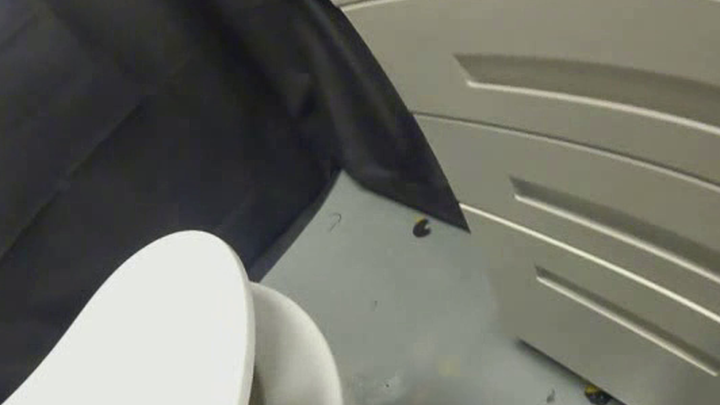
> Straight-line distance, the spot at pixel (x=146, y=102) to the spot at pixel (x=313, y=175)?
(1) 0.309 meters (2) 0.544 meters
2
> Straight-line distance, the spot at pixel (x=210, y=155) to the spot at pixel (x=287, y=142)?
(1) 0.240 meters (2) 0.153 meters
1
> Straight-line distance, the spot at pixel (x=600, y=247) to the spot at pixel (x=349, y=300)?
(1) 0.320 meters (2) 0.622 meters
2
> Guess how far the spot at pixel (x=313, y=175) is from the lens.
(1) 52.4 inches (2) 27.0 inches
1
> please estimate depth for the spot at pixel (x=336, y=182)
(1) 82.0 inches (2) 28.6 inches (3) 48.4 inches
3
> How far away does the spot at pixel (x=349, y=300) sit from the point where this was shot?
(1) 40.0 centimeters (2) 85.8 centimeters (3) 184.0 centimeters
2
